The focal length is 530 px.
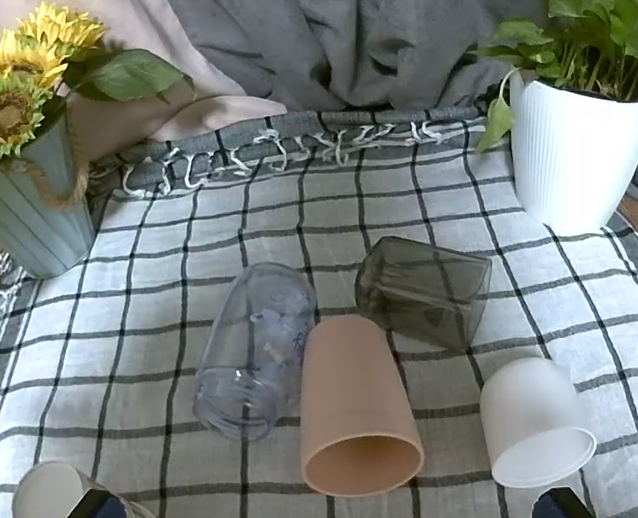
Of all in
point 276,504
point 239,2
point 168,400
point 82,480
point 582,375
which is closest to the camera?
point 82,480

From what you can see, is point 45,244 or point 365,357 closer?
point 365,357

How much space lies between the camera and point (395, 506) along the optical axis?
1.012 ft

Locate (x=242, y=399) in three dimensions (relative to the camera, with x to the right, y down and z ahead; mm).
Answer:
(-50, 90, 327)

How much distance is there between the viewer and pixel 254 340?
343 millimetres

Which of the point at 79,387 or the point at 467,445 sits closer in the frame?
the point at 467,445

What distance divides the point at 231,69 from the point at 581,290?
0.482 m

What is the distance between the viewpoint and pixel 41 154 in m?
0.445

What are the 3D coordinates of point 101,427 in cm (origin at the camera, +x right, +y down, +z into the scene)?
(-17.6, 13.0, 38.1)

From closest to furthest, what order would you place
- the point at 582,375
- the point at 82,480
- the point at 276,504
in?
the point at 82,480 < the point at 276,504 < the point at 582,375

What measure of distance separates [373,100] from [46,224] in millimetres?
392

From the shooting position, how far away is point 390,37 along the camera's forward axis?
1.684ft

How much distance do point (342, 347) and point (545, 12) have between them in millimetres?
449

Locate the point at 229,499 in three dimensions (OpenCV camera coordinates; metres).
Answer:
(-0.062, 0.162, 0.327)

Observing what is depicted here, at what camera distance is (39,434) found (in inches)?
14.99

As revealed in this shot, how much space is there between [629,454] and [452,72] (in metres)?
0.440

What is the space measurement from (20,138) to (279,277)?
24.0cm

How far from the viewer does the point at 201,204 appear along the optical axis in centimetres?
58.6

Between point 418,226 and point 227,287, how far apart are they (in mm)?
192

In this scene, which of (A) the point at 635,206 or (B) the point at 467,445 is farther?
(A) the point at 635,206

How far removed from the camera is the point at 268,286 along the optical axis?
380 millimetres

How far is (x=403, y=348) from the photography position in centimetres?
40.4

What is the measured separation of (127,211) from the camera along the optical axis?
23.75 inches
